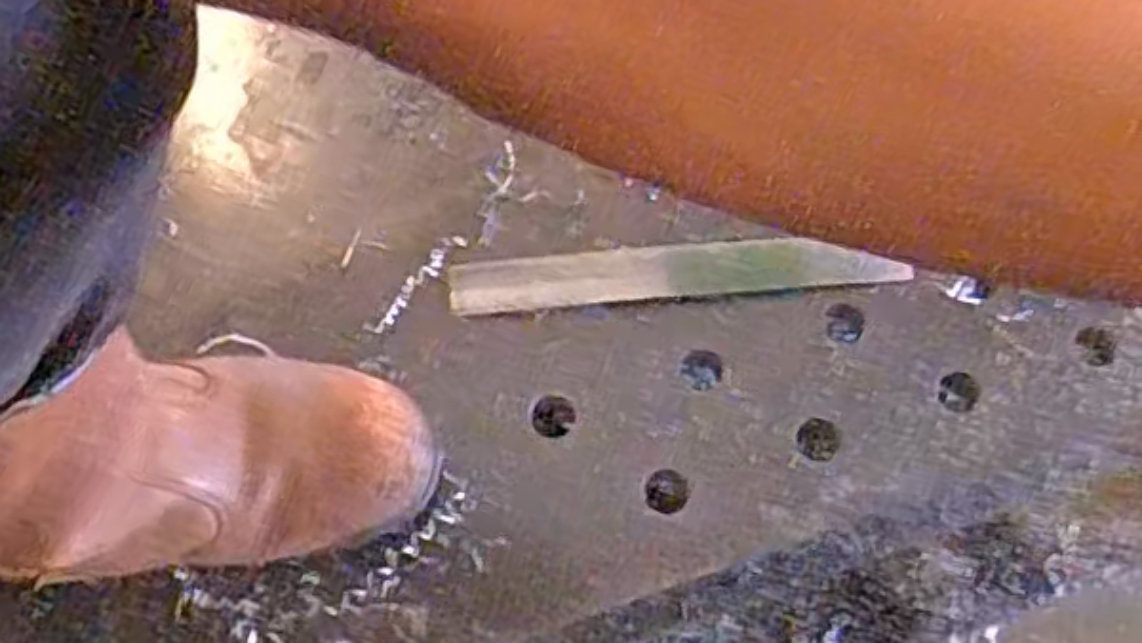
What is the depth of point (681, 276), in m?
0.63
